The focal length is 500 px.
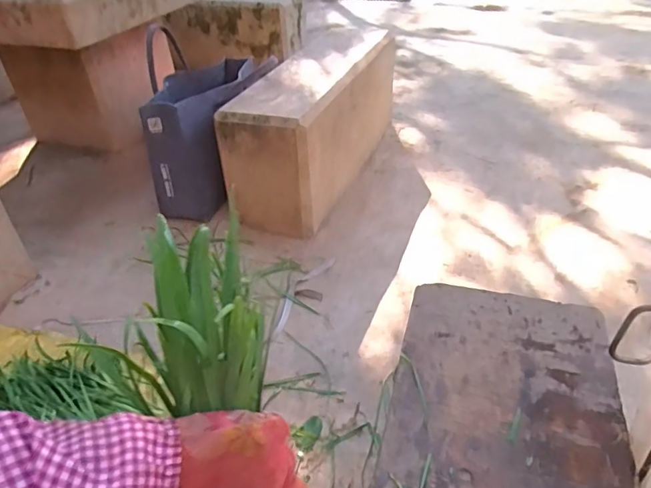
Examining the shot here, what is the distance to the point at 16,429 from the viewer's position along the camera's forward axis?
24.6 centimetres

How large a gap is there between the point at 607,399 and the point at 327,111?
0.82 metres

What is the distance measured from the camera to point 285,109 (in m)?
1.13

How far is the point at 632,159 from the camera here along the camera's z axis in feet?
4.89

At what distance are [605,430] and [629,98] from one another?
155.4cm

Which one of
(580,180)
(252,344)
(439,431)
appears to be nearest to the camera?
(252,344)

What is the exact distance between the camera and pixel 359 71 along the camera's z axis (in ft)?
4.30

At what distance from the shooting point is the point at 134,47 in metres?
1.43

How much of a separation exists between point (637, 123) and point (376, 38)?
2.983 feet

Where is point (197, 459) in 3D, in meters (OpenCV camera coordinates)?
(-0.072, 0.121, 0.281)

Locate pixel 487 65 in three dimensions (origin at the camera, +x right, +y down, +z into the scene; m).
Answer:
(0.670, -0.739, 2.055)

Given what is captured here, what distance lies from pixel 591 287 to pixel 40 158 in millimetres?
1568

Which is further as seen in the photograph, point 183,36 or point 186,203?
point 183,36

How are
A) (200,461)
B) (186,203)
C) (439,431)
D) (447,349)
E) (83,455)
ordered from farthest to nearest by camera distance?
(186,203) > (447,349) > (439,431) > (200,461) > (83,455)

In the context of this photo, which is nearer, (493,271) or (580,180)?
(493,271)

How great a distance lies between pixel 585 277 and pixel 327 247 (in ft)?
1.93

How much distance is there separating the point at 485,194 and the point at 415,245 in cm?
31.6

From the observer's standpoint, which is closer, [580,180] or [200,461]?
[200,461]

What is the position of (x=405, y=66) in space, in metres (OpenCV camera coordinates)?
(0.333, -0.737, 2.064)

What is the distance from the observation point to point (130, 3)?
1.21 m

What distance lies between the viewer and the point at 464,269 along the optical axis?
3.770 feet

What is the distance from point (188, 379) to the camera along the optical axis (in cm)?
31.6

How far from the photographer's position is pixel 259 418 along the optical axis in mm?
309
